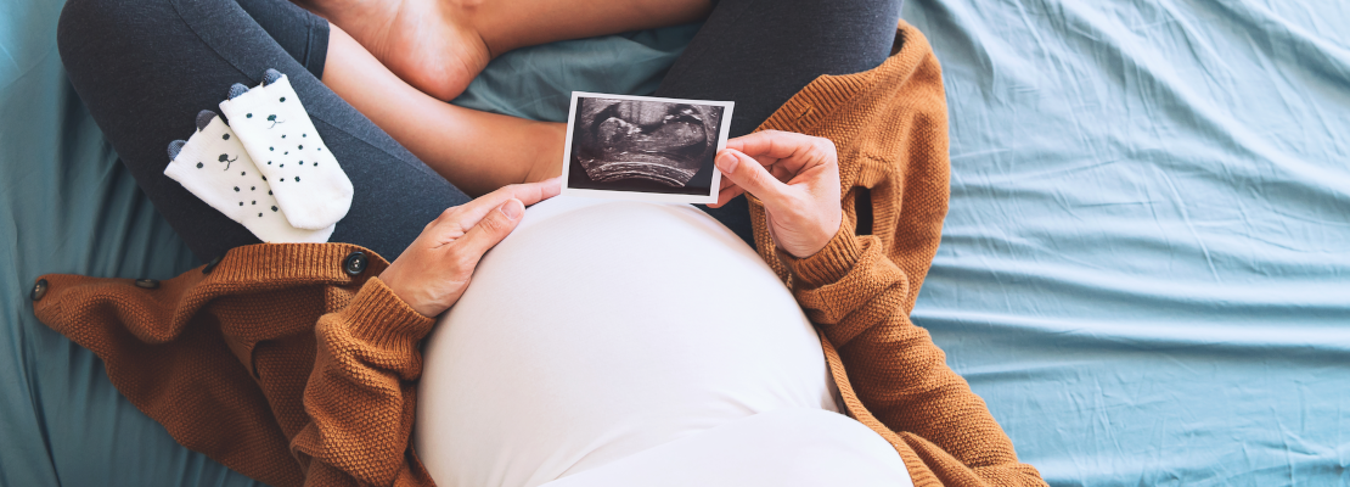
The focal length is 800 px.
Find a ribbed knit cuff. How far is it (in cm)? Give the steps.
Pixel: (384, 317)
Edges: (348, 303), (425, 335)
Apparent span = sqrt((425 - 348)^2 + (335 - 303)^2) = 83 px
True span ≈ 5.1 cm
Distance from the camera = focal length * true span / apparent span = 800 * 5.1 / 83 = 49.2 cm
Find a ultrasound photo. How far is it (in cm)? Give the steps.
Pixel: (644, 148)
Edges: (566, 147), (725, 145)
Apparent span = sqrt((725 - 566)^2 + (147 - 145)^2) = 159 px
True span ≈ 10.3 cm
Distance from the camera = focal length * true span / apparent span = 800 * 10.3 / 159 = 51.8 cm
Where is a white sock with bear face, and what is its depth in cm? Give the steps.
Pixel: (232, 181)
Edges: (173, 141), (326, 241)
Apparent span = sqrt((326 - 173)^2 + (241 - 141)^2) = 183 px
True span ≈ 12.4 cm
Distance from the camera = focal length * true span / apparent span = 800 * 12.4 / 183 = 54.2 cm
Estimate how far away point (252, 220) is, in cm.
55.3
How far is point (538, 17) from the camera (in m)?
0.704
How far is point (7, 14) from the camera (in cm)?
62.4
